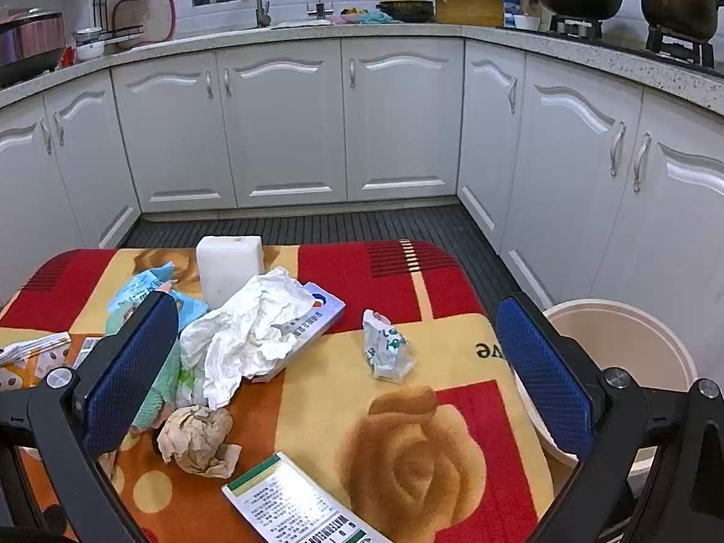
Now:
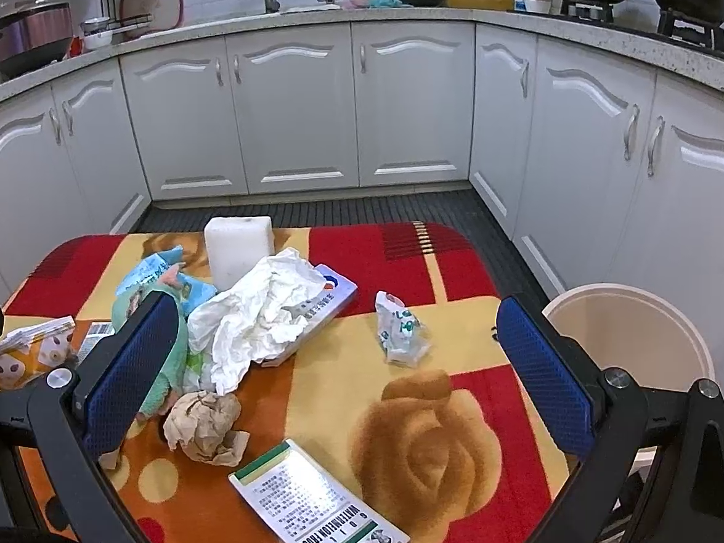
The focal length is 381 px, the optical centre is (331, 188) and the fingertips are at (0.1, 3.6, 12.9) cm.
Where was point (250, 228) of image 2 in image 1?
[240, 247]
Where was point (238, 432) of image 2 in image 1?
[230, 446]
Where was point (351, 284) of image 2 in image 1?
[339, 302]
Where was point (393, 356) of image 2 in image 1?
[380, 372]
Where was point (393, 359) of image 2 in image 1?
[380, 375]
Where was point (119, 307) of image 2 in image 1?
[113, 323]
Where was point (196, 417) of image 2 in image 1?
[190, 430]
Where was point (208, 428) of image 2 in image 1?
[201, 441]
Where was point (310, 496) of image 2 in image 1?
[300, 507]
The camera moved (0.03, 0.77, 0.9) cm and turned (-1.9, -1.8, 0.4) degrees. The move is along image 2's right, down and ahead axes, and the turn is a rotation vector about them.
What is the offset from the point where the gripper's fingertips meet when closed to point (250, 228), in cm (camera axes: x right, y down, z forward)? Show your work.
Same point in image 1: (240, 247)
Lens distortion: small
Corrected for the turn = (240, 247) rotated by (1.9, 1.8, -0.4) degrees = (253, 234)
Shift in y = 234 - 228 = 6 px, too small to triangulate
Depth ≈ 31.3 cm
Right of the camera = (x - centre x) · depth / focal length = (250 - 331) · 31.3 / 381 = -6.7 cm
Down from the camera = (y - centre y) · depth / focal length = (228 - 188) · 31.3 / 381 = 3.3 cm
From the fingertips = (right, down, depth) - fingertips = (-6.7, 3.3, 31.3) - (0.1, 3.6, 12.9) = (-6.8, -0.3, 18.4) cm
Between the fingers? no
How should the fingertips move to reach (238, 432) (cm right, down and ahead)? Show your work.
Same point in image 1: (230, 446)
Lens distortion: too large to triangulate
Depth ≈ 21.5 cm
Right of the camera ≈ -6.4 cm
Down from the camera ≈ 16.6 cm
From the fingertips = (right, down, depth) - fingertips = (-6.4, 16.6, 21.5) - (0.1, 3.6, 12.9) = (-6.5, 13.0, 8.6) cm
Between the fingers? no
